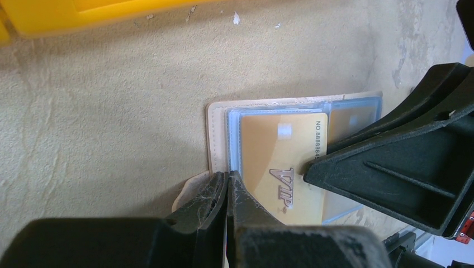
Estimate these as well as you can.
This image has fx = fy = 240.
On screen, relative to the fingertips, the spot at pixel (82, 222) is lower.
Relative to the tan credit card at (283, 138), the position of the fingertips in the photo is lower.
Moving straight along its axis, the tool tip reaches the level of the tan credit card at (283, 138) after 2.0 centimetres.
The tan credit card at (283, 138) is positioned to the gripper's right.
